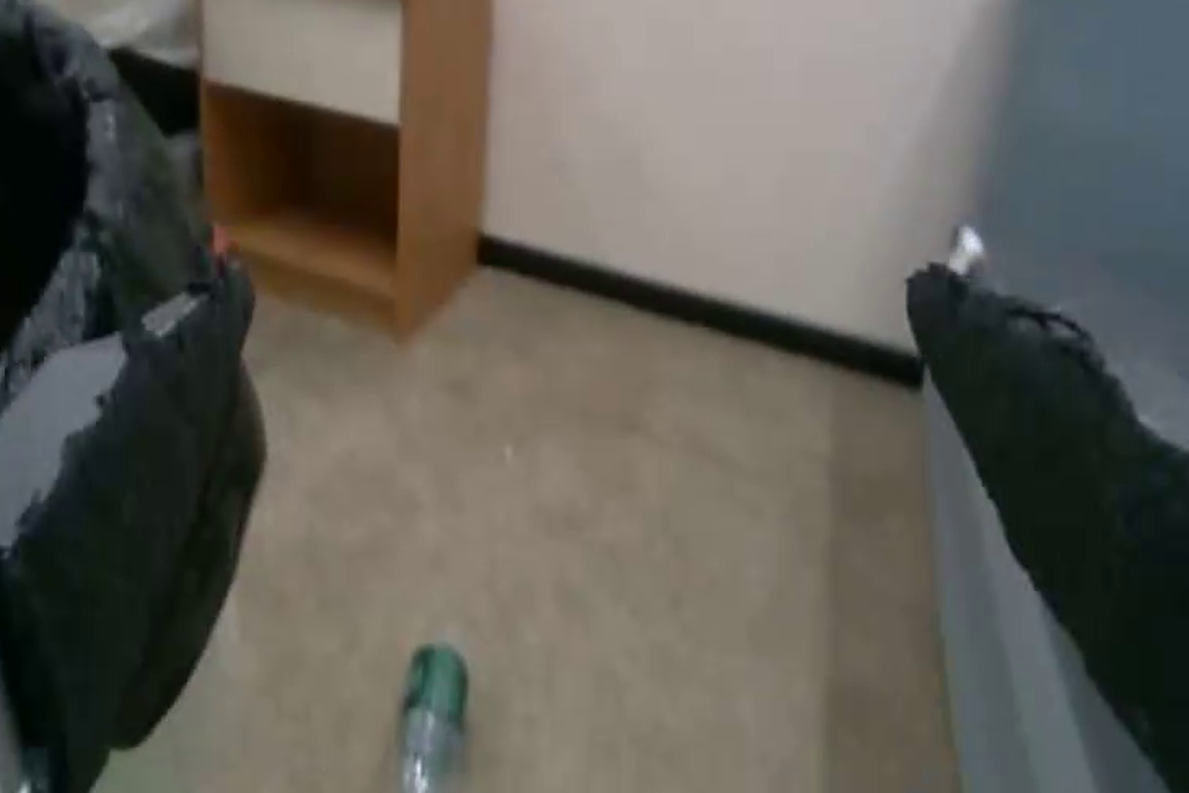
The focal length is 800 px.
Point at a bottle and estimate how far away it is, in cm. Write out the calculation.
Location: (440, 676)
Endpoints: (400, 722), (464, 727)
Size in pixels = √((464 - 400)² + (727 - 722)²) = 64 px
Physical size ≈ 5.5 cm
Depth = focal length × physical size / size in pixels = 800 × 5.5 / 64 = 68.8 cm
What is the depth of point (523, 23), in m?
1.464
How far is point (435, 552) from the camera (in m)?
0.936
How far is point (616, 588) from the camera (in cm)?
91.4
